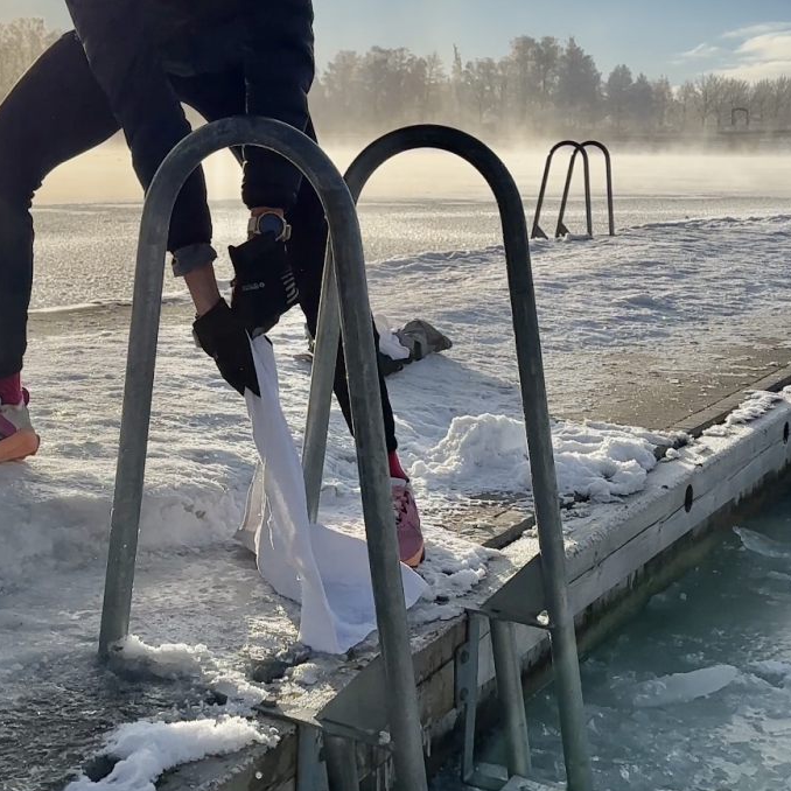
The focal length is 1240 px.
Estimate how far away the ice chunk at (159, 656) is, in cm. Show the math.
Edge pixels: (113, 653), (202, 666)
Actual size ≈ 16.8 cm
Size in pixels = √((202 − 113)² + (666 − 653)²) = 90 px
Depth = focal length × actual size ÷ size in pixels = 1240 × 16.8 ÷ 90 = 231.5 cm
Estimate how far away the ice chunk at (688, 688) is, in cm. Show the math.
Edge pixels: (634, 696), (741, 674)
Actual size ≈ 30.2 cm
Size in pixels = √((741 − 634)² + (696 − 674)²) = 109 px
Depth = focal length × actual size ÷ size in pixels = 1240 × 30.2 ÷ 109 = 343.6 cm
